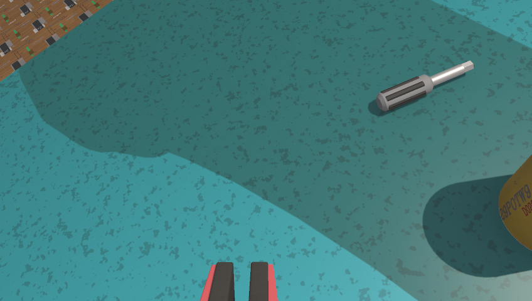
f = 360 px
Question: Determine, in the wrist camera frame, whether the TCP must shift up or down to point straight at the screwdriver. Tell me briefly.
Answer: Needs to go up.

Question: Work out how much the end effector should move sideways and vertically to point at pixel column 141, row 113. (in m) Tell me briefly.
Answer: Just 0.136 m to the left and 0.014 m up.

Question: Is the separation between pixel column 74, row 203 and the tool tip below 0.6 m? (yes/no)
Answer: Yes.

Question: How far do the arm's fingertips sit from pixel column 14, row 239, in m? Tell me briefly.
Answer: 0.345 m in a straight line.

Question: distance camera the screwdriver
(in m) Tell me briefly.
Answer: Around 0.343 m.

Question: Please say whether the screwdriver lies to the right of the robot's hand. (yes/no)
Answer: Yes.

